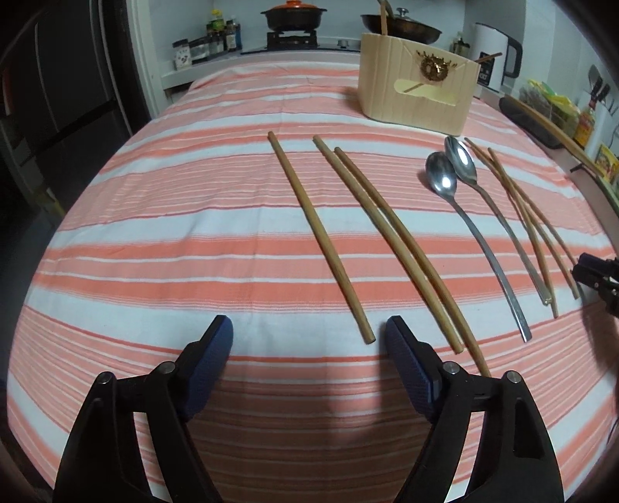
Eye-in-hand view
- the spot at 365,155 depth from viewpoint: 21.9 cm
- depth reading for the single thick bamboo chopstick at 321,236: 15.4 cm
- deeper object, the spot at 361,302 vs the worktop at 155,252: the worktop at 155,252
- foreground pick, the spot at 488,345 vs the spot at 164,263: the spot at 488,345
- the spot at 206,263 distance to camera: 14.4 cm
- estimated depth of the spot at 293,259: 14.6 cm
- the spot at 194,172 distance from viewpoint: 20.9 cm
